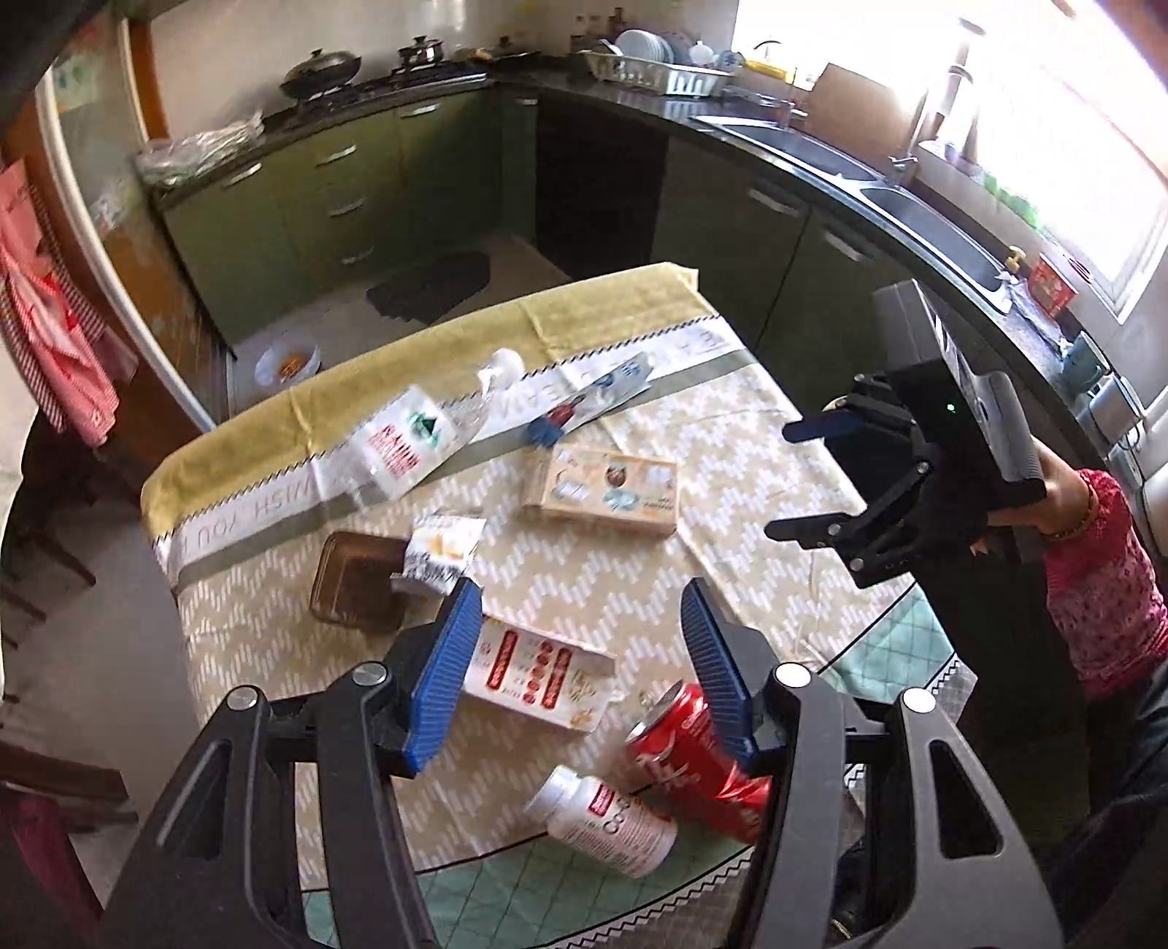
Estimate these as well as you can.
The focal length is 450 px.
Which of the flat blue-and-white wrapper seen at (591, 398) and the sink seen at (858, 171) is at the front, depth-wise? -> the flat blue-and-white wrapper
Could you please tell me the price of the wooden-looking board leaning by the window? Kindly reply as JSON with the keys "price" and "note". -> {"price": null, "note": "I'm sorry, but the price can't be determined from the photo."}
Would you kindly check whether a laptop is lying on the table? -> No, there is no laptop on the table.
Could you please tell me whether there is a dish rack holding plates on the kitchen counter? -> Yes, there is.
